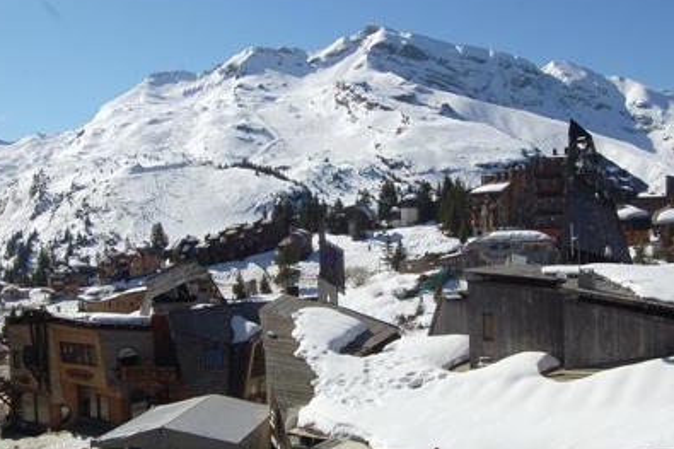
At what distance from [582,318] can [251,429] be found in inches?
425

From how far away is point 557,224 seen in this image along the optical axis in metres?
69.1

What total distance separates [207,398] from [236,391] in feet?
36.8

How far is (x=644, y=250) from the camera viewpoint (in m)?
72.1

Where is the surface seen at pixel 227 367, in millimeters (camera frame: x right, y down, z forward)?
(-4587, 6026, 38669)

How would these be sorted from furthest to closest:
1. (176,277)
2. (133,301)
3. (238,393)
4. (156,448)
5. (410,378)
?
(133,301), (176,277), (238,393), (156,448), (410,378)

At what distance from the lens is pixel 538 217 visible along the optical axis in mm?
73141

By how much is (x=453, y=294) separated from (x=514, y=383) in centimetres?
776

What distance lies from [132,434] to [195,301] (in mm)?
23426

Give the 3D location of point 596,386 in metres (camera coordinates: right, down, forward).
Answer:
(4.54, 2.84, 16.15)

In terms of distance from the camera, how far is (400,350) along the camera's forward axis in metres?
23.4

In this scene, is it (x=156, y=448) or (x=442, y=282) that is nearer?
(x=156, y=448)

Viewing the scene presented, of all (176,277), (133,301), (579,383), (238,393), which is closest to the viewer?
(579,383)

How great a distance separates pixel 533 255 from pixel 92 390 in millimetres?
22718

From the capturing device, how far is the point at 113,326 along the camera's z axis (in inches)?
1603

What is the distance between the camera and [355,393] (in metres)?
20.1

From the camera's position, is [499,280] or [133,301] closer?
[499,280]

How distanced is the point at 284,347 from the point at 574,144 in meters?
17.5

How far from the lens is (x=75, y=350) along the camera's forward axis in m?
41.9

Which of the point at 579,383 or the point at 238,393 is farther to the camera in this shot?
the point at 238,393

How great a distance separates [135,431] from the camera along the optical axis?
24.4 meters

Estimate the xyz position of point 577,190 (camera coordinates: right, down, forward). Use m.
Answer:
(10.38, -1.46, 39.84)

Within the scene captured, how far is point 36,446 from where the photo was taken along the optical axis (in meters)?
38.0
